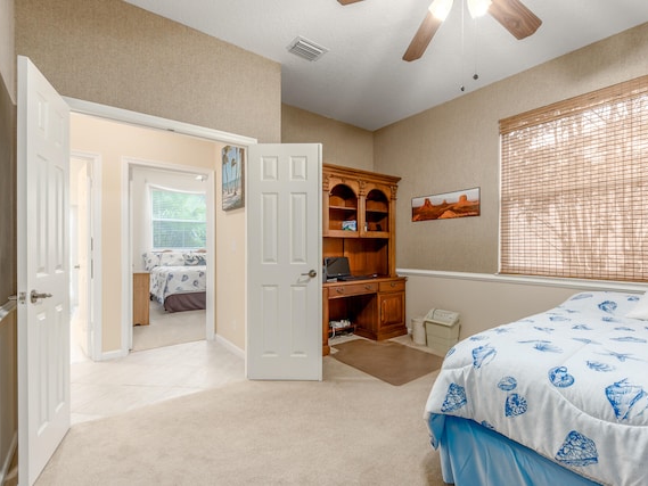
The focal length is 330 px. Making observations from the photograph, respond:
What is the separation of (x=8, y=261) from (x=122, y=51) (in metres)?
1.56

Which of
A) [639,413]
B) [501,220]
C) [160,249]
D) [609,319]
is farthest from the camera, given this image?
[160,249]

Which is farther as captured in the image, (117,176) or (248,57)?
(117,176)

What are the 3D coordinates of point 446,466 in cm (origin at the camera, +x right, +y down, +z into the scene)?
(59, 106, 157)

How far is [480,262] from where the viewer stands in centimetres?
358

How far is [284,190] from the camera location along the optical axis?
2.92m

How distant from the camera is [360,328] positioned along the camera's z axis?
4.32 metres

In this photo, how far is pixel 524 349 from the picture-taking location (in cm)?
144

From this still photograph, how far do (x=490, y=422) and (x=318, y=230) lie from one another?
6.28 feet

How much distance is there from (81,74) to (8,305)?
1.51 metres

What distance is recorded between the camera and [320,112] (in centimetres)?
430

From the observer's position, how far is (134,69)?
2.45 metres

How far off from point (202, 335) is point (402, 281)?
2680 mm

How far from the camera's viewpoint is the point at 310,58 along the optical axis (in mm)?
3052

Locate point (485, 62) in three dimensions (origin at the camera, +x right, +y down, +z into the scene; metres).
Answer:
(1.51, -1.68, 3.05)

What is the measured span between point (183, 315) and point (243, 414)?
353cm

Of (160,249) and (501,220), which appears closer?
(501,220)

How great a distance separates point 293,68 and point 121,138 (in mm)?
1977

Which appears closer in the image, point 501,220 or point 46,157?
point 46,157

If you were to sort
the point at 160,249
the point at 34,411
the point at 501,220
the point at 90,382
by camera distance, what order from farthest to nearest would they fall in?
the point at 160,249 > the point at 501,220 > the point at 90,382 > the point at 34,411

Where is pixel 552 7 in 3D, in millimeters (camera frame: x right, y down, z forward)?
(1651, -1698, 2344)

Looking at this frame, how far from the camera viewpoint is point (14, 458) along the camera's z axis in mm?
1915

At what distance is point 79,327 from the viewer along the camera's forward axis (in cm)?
460
